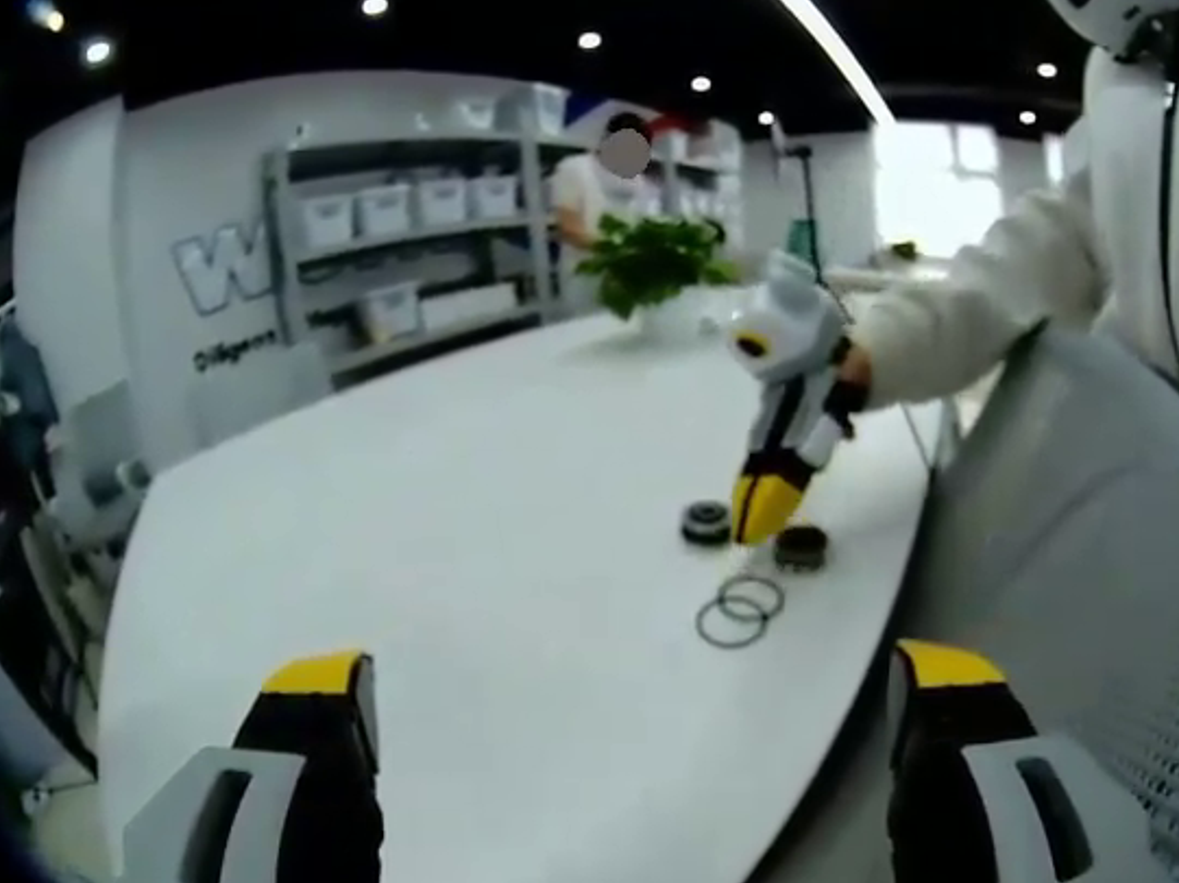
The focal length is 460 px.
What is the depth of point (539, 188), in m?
2.46
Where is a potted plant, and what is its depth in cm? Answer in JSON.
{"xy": [650, 264], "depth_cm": 92.4}
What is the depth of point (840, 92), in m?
3.52
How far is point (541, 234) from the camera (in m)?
2.52
